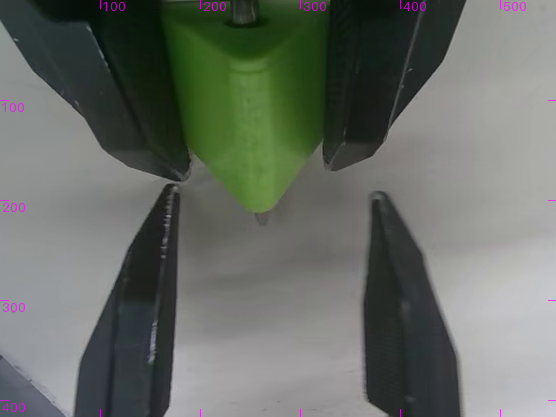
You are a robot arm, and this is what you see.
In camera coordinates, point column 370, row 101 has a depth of 0.065 metres.
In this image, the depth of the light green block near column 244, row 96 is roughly 0.073 metres.
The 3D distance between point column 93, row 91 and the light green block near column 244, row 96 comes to 0.023 metres.
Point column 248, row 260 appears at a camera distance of 0.117 metres.
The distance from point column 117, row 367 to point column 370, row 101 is 0.066 metres.
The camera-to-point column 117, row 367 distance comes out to 0.085 metres.
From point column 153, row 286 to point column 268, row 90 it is 0.044 metres.
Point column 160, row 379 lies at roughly 0.089 metres from the camera.
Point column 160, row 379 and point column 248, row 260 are 0.038 metres apart.
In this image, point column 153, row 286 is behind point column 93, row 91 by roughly 0.025 metres.
